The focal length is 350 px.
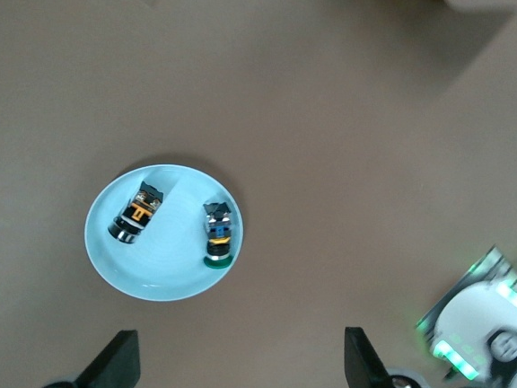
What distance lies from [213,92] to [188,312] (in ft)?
0.990

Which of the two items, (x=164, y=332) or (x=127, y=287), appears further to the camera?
(x=164, y=332)

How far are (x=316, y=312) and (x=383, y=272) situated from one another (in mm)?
127

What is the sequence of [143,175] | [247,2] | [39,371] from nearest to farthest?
[247,2], [143,175], [39,371]

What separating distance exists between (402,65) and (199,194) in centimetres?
30.3

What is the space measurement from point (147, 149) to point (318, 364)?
456 millimetres

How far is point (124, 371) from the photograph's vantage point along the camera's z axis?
0.135 meters

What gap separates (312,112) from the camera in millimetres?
434

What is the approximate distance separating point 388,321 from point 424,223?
0.189 m

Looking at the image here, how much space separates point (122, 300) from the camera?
0.462 metres

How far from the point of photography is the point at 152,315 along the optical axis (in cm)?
48.1

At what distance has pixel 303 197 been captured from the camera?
47.1 centimetres

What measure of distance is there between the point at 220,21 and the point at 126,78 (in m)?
0.117

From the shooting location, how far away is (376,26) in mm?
415

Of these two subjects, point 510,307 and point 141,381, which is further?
point 510,307

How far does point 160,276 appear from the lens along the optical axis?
46.1 cm

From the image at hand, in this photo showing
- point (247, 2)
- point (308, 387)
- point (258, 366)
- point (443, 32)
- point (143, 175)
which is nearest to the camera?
point (247, 2)

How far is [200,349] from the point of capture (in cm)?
52.0

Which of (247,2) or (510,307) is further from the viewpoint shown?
(510,307)

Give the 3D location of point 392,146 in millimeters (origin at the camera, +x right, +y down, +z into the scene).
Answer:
(184, -65, 476)

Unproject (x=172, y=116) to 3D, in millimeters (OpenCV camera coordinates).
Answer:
(-98, -87, 397)

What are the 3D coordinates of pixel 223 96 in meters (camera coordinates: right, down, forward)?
(-0.039, -0.111, 0.402)

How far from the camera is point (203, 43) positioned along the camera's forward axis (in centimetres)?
37.9
